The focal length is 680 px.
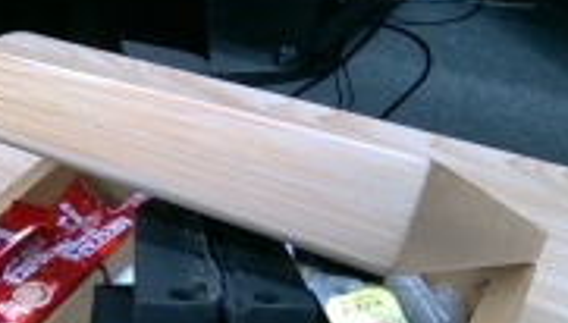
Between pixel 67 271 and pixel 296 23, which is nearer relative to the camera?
pixel 67 271

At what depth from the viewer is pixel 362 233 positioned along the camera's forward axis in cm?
7.4

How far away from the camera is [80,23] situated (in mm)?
1336

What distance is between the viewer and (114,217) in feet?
1.019

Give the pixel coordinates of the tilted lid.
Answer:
[105, 127]

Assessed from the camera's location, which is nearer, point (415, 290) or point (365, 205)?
point (365, 205)

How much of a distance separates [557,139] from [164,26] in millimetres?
847

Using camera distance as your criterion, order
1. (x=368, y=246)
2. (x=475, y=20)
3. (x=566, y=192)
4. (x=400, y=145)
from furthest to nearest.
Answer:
(x=475, y=20) → (x=400, y=145) → (x=566, y=192) → (x=368, y=246)

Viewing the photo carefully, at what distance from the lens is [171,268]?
85 mm

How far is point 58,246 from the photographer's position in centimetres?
29.5

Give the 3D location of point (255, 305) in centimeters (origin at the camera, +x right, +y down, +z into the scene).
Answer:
(-0.3, 1.6, 7.7)

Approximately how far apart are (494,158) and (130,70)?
27.8cm

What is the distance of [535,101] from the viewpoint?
1637mm

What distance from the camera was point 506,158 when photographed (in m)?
0.446

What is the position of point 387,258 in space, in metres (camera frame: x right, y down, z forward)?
(0.010, 0.010, 0.073)

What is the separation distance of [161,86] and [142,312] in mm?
465

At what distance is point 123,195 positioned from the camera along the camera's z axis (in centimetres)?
35.7
